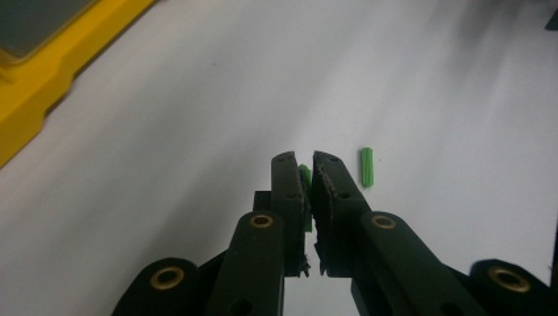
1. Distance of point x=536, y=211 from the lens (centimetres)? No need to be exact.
about 20 centimetres
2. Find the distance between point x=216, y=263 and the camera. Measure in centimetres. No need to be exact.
about 7 centimetres
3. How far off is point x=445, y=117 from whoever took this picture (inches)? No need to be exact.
about 8 inches
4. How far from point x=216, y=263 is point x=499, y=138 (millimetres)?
about 234 millimetres
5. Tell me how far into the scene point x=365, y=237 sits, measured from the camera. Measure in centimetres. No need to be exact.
about 7 centimetres
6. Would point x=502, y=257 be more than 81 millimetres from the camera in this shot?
yep
